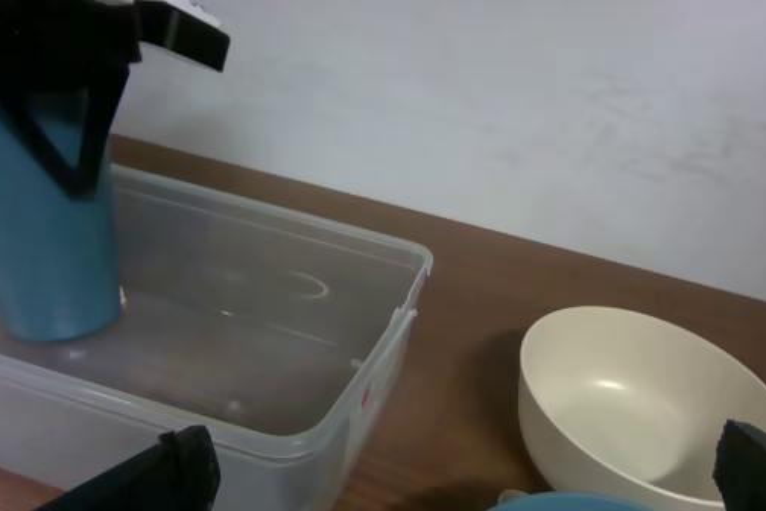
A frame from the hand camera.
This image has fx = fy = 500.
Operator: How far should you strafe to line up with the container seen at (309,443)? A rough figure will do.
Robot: 55 millimetres left
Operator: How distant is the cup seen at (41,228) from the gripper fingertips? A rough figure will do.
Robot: 314 millimetres
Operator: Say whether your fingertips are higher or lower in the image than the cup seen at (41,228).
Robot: lower
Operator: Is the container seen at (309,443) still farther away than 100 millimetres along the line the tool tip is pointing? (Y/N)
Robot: N
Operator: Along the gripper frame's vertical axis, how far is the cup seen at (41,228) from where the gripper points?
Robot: 25 millimetres down
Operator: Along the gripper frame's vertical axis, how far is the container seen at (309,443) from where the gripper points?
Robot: 63 millimetres down
